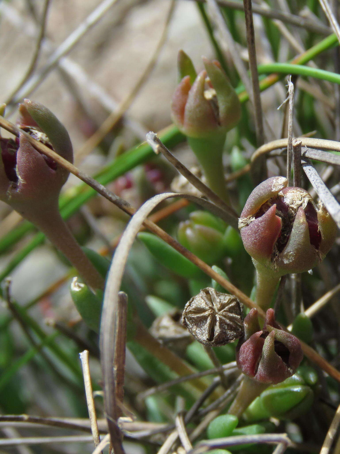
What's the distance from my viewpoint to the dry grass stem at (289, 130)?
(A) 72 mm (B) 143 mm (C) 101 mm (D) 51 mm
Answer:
A
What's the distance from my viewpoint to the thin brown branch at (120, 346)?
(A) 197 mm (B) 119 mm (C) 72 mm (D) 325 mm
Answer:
C
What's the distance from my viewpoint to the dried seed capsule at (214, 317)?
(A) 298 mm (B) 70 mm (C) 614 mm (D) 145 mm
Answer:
B
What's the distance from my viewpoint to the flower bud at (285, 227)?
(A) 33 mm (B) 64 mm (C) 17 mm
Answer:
B
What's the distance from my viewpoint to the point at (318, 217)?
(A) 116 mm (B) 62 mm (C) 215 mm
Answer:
B
